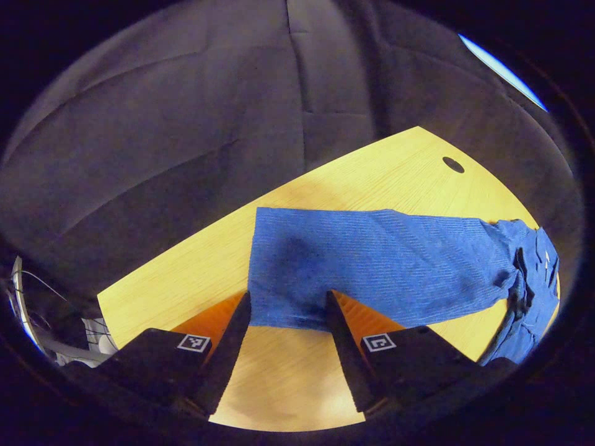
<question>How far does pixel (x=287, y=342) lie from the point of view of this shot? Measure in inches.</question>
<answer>About 5.0 inches.</answer>
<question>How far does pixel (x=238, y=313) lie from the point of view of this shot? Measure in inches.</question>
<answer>About 4.3 inches.</answer>
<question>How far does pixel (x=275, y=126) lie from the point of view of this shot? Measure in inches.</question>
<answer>About 18.6 inches.</answer>
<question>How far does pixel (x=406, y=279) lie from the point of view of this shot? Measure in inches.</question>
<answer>About 6.4 inches.</answer>
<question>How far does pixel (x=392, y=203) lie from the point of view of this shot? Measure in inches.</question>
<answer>About 8.7 inches.</answer>
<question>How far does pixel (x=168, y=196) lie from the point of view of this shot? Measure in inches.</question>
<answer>About 17.2 inches.</answer>
